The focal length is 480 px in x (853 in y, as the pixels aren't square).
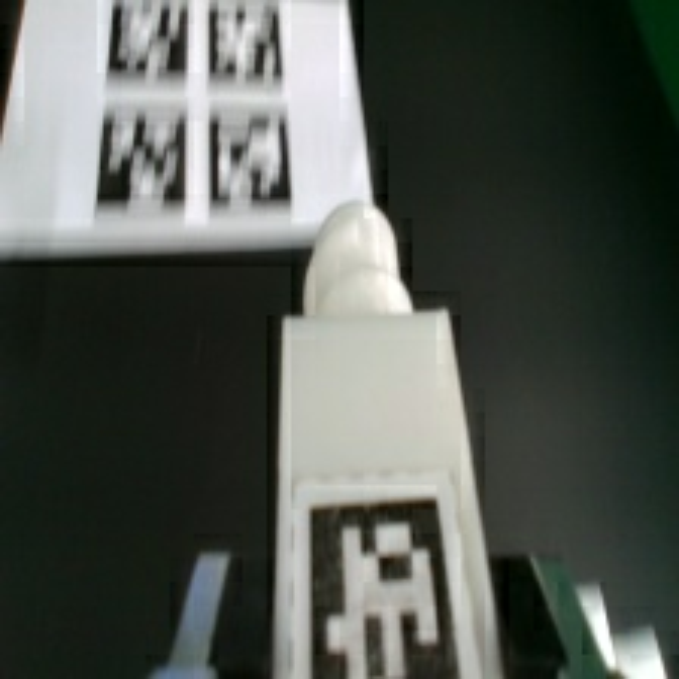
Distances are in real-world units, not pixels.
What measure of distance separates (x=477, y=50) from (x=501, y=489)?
20.2 cm

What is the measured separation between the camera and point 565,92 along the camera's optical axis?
362mm

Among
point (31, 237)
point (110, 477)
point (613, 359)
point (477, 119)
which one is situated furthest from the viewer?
point (477, 119)

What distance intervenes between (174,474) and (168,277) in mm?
65

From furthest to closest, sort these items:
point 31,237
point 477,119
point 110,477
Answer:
point 477,119 > point 31,237 > point 110,477

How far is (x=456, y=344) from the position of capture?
275 mm

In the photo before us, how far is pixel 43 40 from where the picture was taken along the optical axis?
299mm

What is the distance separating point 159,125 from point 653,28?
15.01 inches

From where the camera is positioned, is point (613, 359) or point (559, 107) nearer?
point (613, 359)

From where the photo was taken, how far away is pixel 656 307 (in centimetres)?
30.7

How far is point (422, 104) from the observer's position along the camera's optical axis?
33.4 cm

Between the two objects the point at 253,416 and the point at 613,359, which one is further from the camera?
the point at 613,359

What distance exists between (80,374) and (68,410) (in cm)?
1.2

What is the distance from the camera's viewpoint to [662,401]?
0.28 m

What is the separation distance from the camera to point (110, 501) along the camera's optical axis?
222mm

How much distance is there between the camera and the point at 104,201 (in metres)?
0.27

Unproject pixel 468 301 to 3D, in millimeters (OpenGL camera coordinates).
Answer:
(74, 11, -285)

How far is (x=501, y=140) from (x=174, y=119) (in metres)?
0.22

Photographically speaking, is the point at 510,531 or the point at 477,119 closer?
the point at 510,531

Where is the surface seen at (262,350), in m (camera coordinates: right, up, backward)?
(-0.044, -0.005, -0.255)

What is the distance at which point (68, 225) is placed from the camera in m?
0.26

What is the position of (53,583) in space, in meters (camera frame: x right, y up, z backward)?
(-0.126, -0.061, -0.207)

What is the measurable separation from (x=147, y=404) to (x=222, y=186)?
0.09 meters
